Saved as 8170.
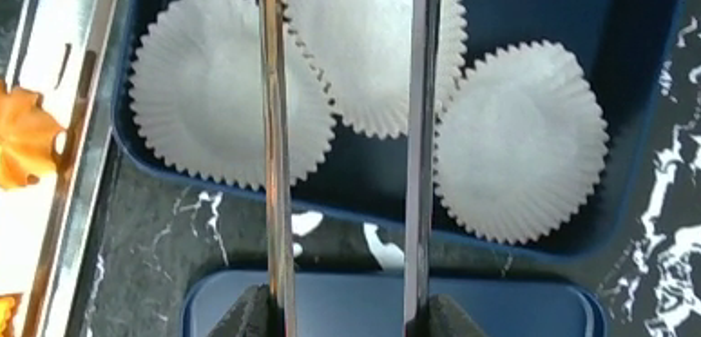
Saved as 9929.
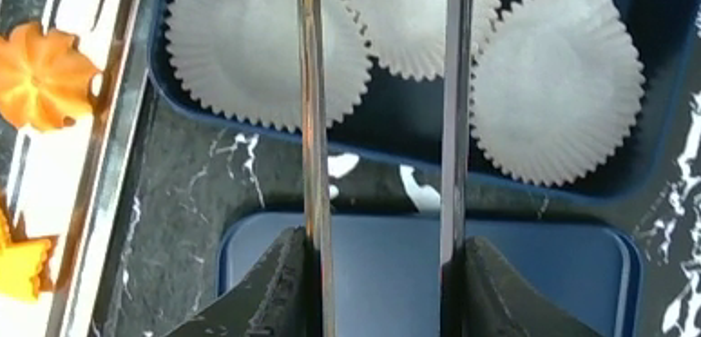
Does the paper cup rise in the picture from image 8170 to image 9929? yes
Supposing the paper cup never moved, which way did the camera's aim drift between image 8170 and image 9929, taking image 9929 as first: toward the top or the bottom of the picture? the top
